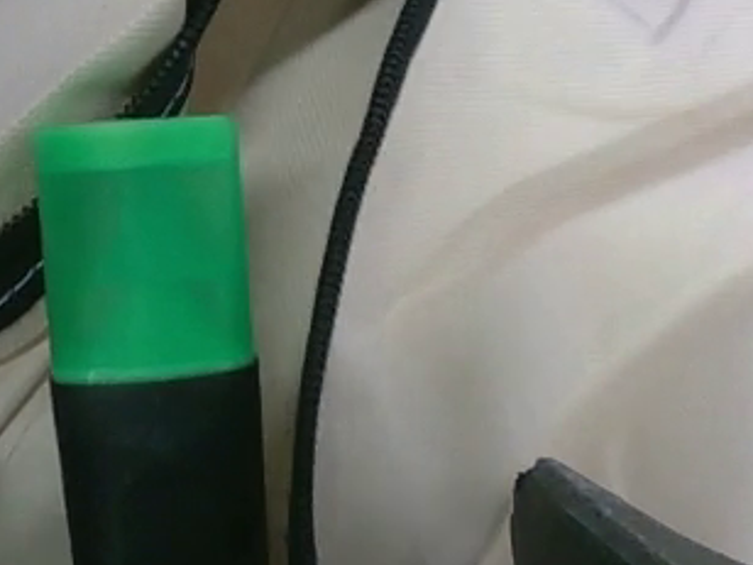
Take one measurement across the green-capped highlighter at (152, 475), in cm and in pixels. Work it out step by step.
Physical size ≈ 2.6 cm
Opposite edges: (64, 482), (261, 467)
Size in pixels = sqrt((261 - 64)^2 + (482 - 467)^2) = 198 px
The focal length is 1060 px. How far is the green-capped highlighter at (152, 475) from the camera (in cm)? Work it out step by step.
Distance from the camera = focal length * physical size / size in pixels = 1060 * 2.6 / 198 = 13.9 cm
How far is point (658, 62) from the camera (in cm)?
18.2
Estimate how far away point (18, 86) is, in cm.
18.3
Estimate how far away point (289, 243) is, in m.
0.17
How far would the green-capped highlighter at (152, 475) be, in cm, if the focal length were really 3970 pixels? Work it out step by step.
Distance from the camera = focal length * physical size / size in pixels = 3970 * 2.6 / 198 = 52.1 cm
